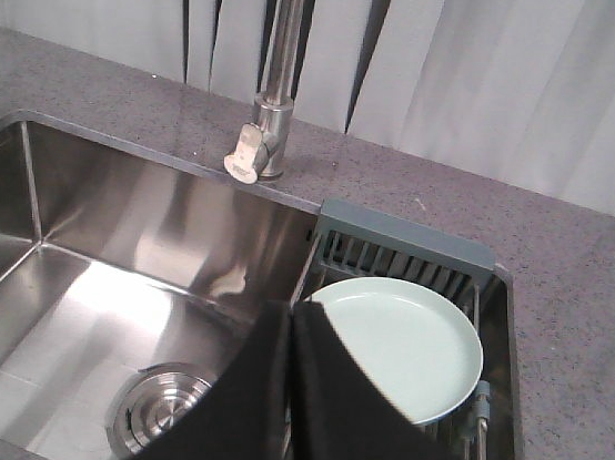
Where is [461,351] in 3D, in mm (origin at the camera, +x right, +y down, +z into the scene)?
(146, 115, 534)

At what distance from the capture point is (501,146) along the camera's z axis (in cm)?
70.4

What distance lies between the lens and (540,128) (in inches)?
26.88

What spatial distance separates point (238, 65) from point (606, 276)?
0.512 metres

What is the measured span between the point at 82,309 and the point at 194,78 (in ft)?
1.129

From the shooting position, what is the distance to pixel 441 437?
51.3 centimetres

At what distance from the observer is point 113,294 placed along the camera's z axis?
2.391 ft

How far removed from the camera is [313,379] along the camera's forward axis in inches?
3.41

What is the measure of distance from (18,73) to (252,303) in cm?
42.8

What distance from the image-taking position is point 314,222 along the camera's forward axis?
0.631 m

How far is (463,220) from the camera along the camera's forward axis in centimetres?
64.9

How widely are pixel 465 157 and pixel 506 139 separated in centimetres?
5.6

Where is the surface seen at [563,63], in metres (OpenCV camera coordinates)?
(0.291, -0.190, 0.633)

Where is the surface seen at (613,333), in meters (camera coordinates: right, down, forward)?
(0.295, 0.099, 0.551)

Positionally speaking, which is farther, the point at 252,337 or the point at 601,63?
the point at 601,63

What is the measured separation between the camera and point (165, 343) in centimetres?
69.3

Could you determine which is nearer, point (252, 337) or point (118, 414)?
point (252, 337)

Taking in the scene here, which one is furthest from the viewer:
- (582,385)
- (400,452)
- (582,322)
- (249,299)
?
(249,299)

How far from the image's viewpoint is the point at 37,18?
2.551 feet

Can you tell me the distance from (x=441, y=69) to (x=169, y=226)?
38.9 centimetres

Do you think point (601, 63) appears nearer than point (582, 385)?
No

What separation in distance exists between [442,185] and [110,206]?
1.378 ft

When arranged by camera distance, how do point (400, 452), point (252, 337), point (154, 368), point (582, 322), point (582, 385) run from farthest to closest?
1. point (154, 368)
2. point (582, 322)
3. point (582, 385)
4. point (252, 337)
5. point (400, 452)
